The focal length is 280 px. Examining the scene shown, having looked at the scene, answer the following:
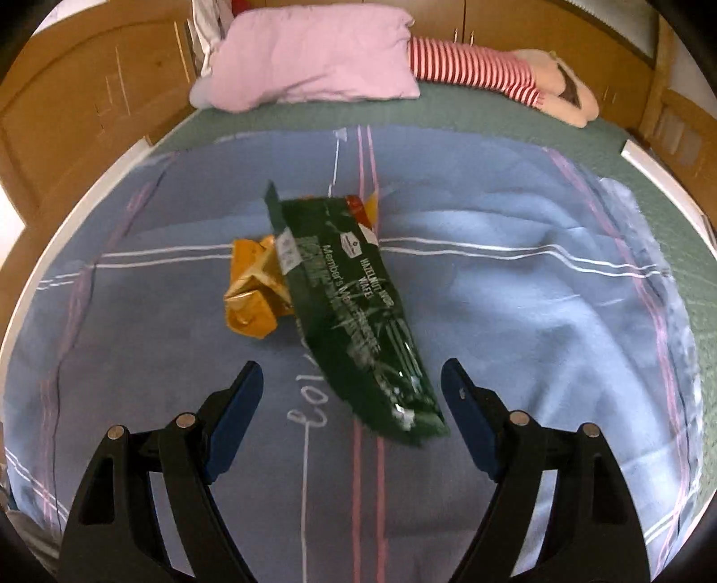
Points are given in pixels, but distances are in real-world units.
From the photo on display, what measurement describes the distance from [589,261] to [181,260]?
42.0cm

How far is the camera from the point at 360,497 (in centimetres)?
12.8

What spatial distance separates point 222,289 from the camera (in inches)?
8.42

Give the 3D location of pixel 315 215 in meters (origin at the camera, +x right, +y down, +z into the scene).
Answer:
(-0.018, -0.035, 0.123)

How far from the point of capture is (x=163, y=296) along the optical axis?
0.694 feet

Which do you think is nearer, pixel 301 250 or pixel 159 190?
pixel 301 250

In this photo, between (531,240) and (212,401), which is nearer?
(212,401)

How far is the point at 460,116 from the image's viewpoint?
1.384 ft

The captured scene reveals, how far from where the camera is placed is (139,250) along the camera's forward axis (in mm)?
248

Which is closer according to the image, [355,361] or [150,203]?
[355,361]

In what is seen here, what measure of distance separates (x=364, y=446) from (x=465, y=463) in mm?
63

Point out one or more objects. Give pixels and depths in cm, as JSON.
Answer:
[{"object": "long dark green wafer wrapper", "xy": [354, 310], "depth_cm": 11.2}, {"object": "crumpled orange wrapper", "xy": [253, 292], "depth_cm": 14.7}, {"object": "green mattress cover", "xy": [493, 117], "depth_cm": 43.6}, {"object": "blue blanket", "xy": [516, 323], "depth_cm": 18.2}, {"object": "pink pillow", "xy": [314, 58], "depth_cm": 44.0}]

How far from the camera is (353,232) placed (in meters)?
0.13

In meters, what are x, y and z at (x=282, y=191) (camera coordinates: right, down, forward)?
(-0.080, -0.109, 0.283)

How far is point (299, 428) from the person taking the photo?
154mm

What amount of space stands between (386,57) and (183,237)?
0.58 metres

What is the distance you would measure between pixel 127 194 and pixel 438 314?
513mm

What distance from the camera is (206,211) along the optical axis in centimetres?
27.6
